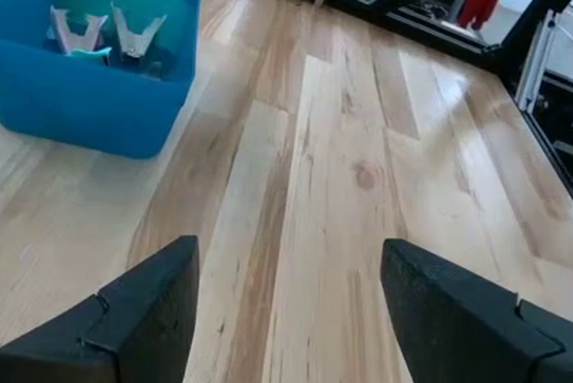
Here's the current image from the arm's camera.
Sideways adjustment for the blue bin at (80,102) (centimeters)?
Left by 11.4 centimeters
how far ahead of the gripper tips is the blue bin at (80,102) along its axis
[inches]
Roughly 7.2 inches
